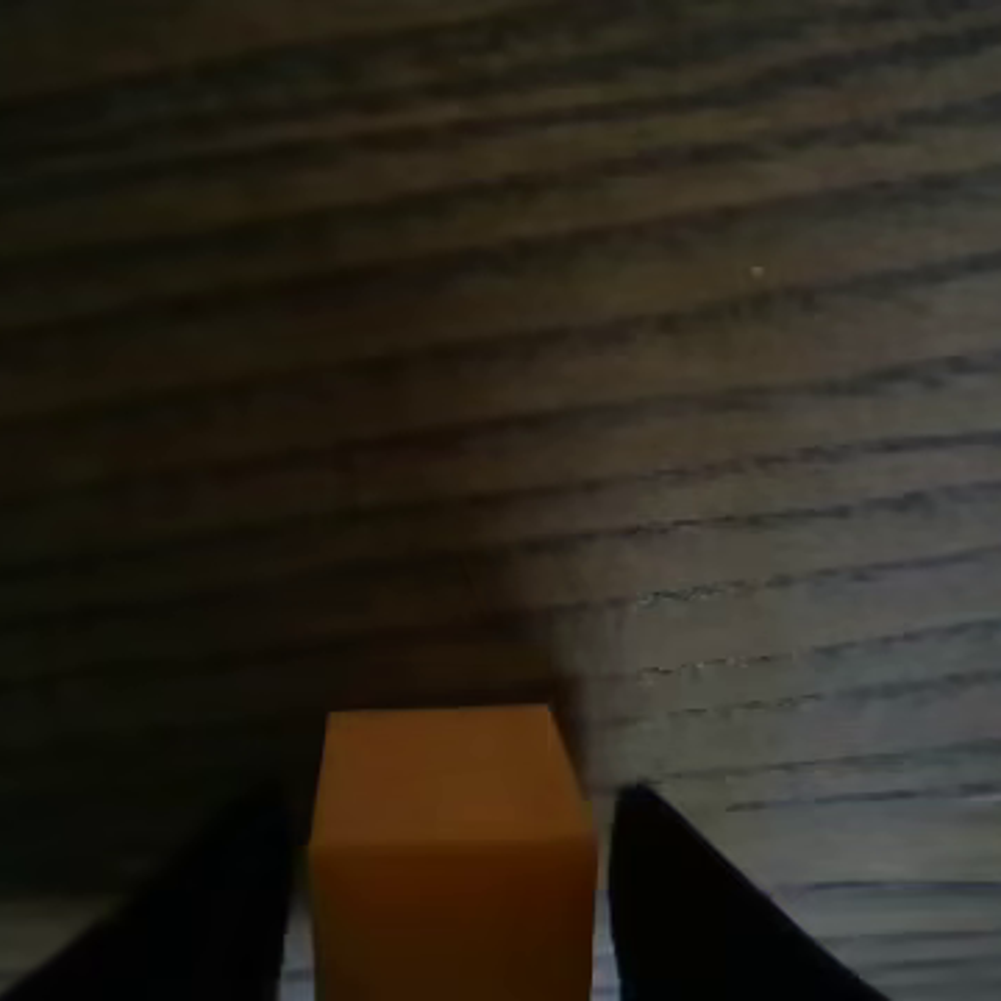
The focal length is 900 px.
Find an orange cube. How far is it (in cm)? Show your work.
Pixel: (449, 832)
Edges: (310, 853), (593, 853)
Apparent size = 593 - 310 = 283 px
Real size ≈ 2.5 cm
Distance from the camera = focal length * real size / apparent size = 900 * 2.5 / 283 = 8.0 cm
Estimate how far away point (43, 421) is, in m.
0.10
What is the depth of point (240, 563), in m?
0.10
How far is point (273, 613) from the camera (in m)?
0.10
